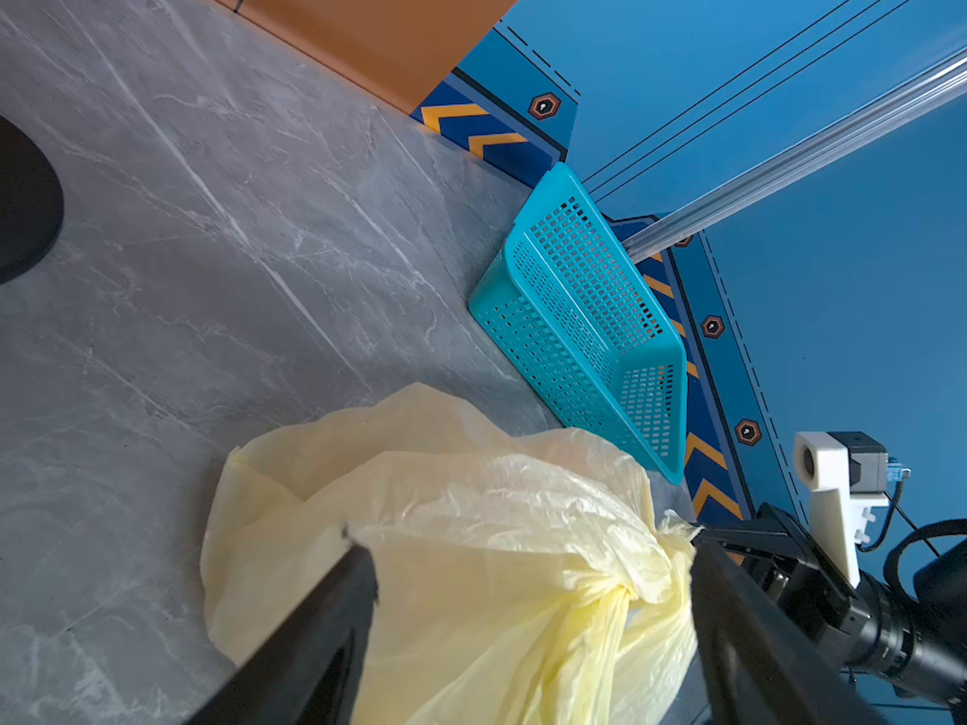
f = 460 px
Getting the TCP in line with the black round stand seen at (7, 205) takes 29.3 cm left and 2.5 cm up.
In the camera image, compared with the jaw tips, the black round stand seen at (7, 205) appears higher.
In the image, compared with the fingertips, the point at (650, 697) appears lower.
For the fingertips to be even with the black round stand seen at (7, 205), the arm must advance 18.7 cm.
